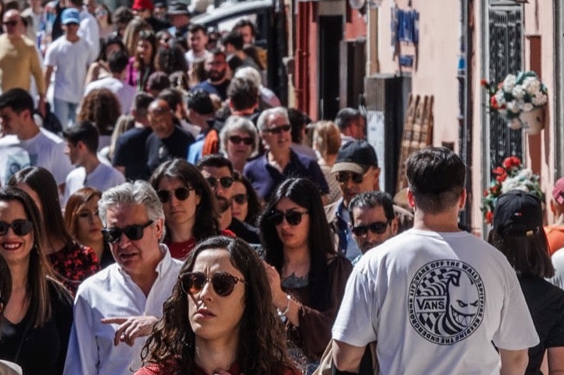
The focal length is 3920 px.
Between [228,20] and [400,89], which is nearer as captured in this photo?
[400,89]

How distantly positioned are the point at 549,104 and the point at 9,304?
1705 cm

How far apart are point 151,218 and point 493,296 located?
2.18m

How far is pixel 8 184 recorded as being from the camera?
15941 millimetres

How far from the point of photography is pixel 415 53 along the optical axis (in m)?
40.9

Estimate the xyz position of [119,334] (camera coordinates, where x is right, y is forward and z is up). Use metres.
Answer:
(-0.56, 13.44, -0.50)

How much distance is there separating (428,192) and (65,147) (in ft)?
43.1

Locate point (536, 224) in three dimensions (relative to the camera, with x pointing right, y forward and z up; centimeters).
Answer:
(94, 1439, -14)

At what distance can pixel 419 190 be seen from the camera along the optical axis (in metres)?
12.7

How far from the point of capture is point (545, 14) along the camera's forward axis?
31043 millimetres

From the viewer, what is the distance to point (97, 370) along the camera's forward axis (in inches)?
549

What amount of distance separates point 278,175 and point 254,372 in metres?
13.6

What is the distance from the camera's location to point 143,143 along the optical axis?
2743 cm

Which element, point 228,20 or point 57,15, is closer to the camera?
point 57,15

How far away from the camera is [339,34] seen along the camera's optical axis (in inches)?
2052

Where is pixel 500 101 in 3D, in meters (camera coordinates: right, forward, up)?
(1.70, 30.59, 0.67)

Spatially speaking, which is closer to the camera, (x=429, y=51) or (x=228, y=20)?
(x=429, y=51)

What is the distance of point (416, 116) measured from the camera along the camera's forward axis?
4049 centimetres

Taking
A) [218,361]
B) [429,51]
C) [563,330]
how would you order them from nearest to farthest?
[218,361] < [563,330] < [429,51]

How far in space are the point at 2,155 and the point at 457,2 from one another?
12255mm

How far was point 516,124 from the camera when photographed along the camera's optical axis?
3062 centimetres

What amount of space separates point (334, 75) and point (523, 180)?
3139 cm

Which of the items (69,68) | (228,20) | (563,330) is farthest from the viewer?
(228,20)
